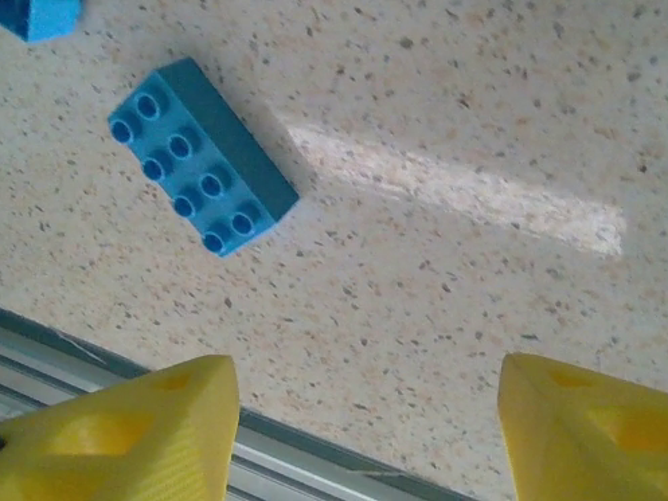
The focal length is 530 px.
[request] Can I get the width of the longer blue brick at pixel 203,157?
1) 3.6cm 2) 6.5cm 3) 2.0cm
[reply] 1
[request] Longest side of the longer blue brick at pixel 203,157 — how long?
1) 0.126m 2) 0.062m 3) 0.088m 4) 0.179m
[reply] 2
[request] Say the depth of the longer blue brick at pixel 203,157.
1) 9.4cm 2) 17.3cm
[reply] 2
